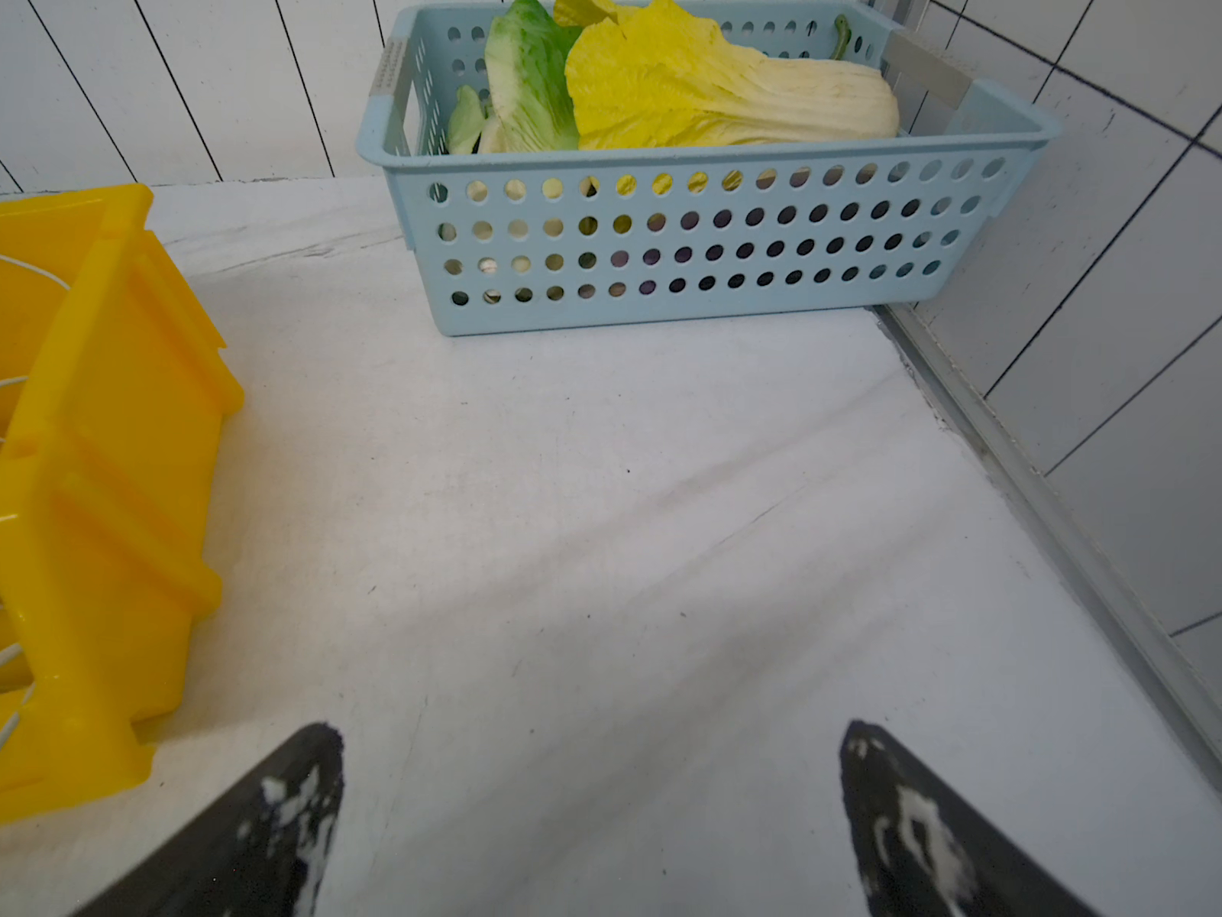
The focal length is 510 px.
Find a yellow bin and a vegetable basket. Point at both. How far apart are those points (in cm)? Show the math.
Yellow bin: at (85, 529), depth ≈ 12.5 cm
Vegetable basket: at (584, 237), depth ≈ 22.1 cm
Difference across the image ≈ 16.0 cm
Depth difference = 22.1 − 12.5 = 9.6 cm
Straight-line distance = √(difference across the image² + depth difference²) = √(16.0² + 9.6²) = 18.7 cm
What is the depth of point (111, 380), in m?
0.151
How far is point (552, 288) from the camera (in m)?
0.244
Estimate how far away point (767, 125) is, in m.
0.266
